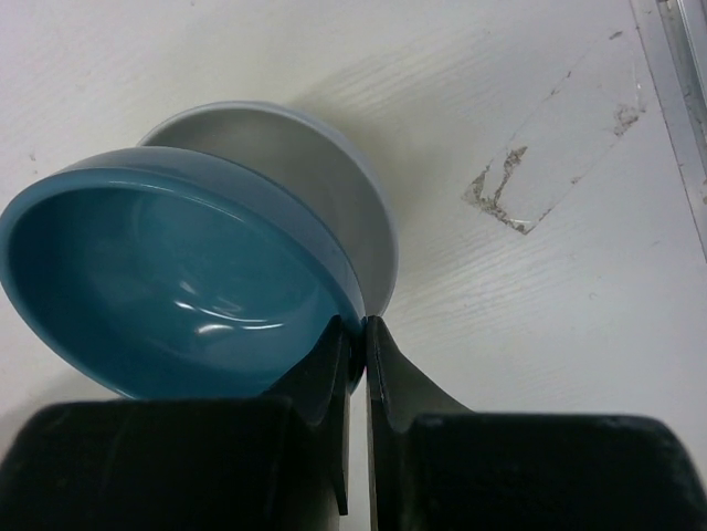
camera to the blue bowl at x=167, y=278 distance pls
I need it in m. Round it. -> 0.17 meters
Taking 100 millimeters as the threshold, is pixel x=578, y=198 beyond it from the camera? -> Yes
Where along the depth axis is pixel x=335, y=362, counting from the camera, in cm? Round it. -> 10 centimeters
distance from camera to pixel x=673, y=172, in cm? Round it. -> 23 centimeters
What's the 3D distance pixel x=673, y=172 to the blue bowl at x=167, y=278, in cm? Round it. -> 25 centimeters
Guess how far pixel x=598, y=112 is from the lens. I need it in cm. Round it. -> 22 centimeters
